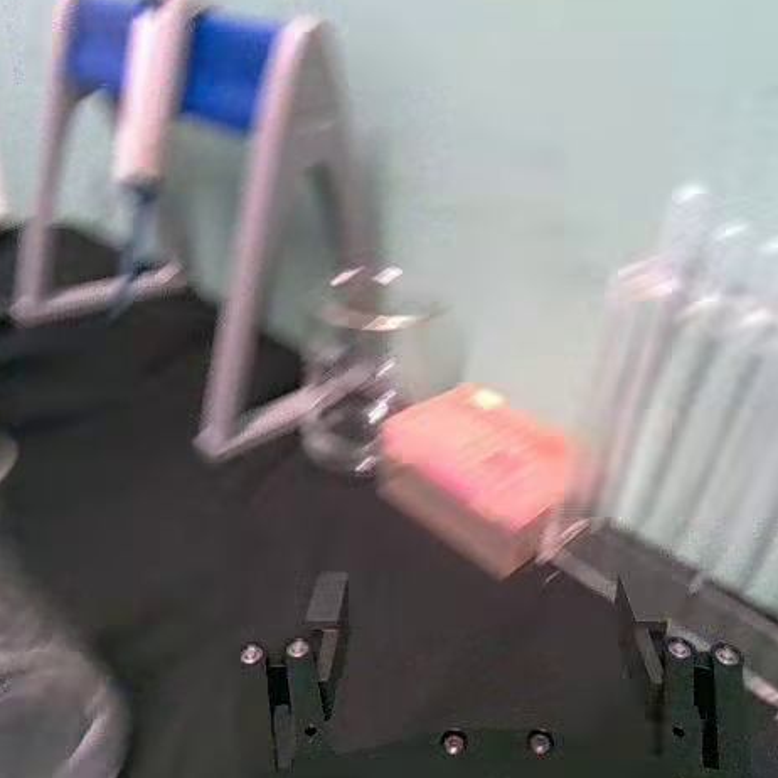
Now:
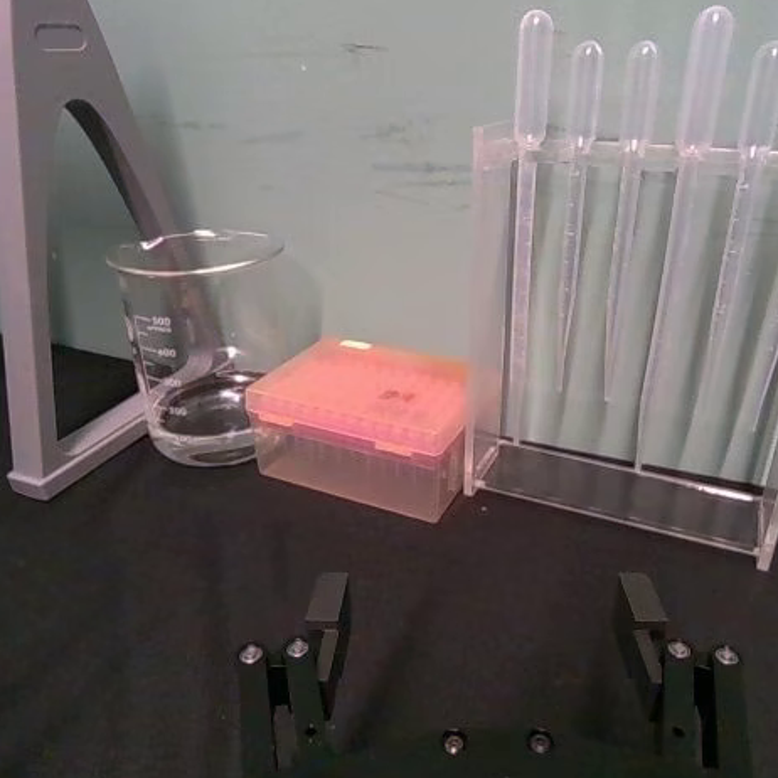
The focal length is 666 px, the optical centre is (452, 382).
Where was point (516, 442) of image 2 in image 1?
[601, 521]
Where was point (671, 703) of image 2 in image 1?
on the gripper
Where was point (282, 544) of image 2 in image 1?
[378, 556]
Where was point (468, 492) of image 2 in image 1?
[540, 560]
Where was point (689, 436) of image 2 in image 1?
[764, 569]
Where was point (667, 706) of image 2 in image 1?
on the gripper
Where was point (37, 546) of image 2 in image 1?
[205, 500]
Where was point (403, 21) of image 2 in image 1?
[590, 146]
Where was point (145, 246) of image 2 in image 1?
[339, 278]
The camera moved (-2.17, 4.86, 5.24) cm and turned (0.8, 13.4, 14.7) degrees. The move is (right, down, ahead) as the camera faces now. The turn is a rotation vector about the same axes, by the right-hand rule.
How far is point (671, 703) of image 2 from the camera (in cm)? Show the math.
Same point in image 1: it moves with the camera, so can't triangulate
Depth by eye ≈ 12.7 cm
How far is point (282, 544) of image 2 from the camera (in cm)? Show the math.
Same point in image 1: (378, 556)
Lens distortion: small
With the camera's turn undone = (378, 556) rotated by (-0.8, -13.4, -14.7) degrees = (266, 609)
Shift in y = 609 − 544 = 65 px
Pixels from centre = 609 − 382 = 227 px
Depth = (focal length × move down − pixels from centre × move ahead) ÷ shift = (666 × 4.86 − 227 × 5.24) ÷ 65 = (3236.76 − 1189.48) ÷ 65 = 2047.28 ÷ 65 = 31.5 cm
